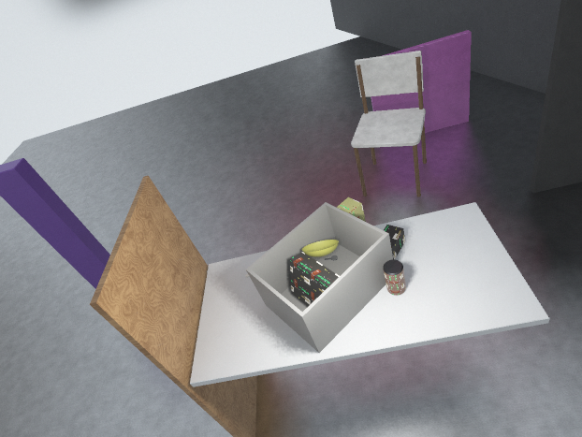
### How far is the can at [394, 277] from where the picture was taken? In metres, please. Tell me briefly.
Maybe 1.3m.

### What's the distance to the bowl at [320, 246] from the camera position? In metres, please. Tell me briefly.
1.5m.

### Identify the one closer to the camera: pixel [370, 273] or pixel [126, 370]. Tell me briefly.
Pixel [370, 273] is the nearer one.

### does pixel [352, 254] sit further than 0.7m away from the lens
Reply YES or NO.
YES

